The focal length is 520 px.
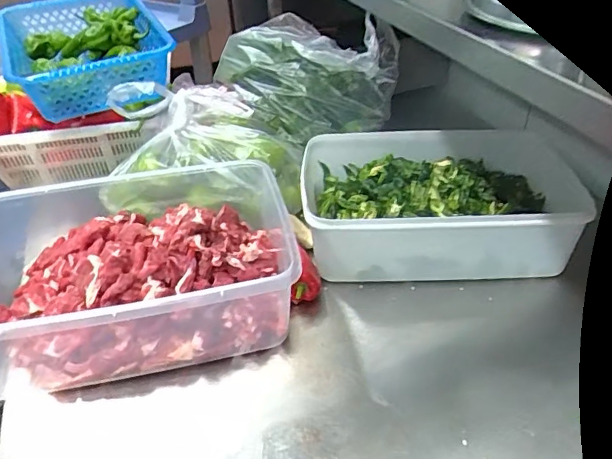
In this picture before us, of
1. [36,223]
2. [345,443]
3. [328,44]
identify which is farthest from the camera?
[36,223]

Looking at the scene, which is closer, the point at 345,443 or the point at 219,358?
the point at 345,443

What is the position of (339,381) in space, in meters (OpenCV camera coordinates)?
(0.032, 0.146, 0.498)

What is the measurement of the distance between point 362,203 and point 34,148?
472 mm

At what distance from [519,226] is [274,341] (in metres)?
0.283

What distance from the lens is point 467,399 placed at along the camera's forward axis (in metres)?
0.489

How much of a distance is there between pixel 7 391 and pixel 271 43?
1.869 feet

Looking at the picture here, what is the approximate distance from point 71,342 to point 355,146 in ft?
1.383

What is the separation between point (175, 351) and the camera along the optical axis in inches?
19.73

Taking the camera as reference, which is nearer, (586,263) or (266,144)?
(586,263)

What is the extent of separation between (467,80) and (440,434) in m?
0.730

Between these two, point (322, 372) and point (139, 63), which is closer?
point (322, 372)

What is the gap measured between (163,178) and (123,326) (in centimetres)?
20.4

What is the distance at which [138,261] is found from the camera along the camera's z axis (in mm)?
522

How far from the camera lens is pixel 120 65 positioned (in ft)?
2.161

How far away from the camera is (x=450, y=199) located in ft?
2.037

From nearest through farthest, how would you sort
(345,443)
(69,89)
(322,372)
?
(345,443), (322,372), (69,89)

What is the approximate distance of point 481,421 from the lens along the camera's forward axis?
18.32 inches

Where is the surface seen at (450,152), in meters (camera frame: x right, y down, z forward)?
(0.195, -0.103, 0.699)

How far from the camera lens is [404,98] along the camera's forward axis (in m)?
1.032

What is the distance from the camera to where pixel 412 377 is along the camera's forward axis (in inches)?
20.07

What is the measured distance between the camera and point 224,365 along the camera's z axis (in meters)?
0.518

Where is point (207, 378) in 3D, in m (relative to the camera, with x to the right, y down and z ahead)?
(-0.098, 0.147, 0.513)
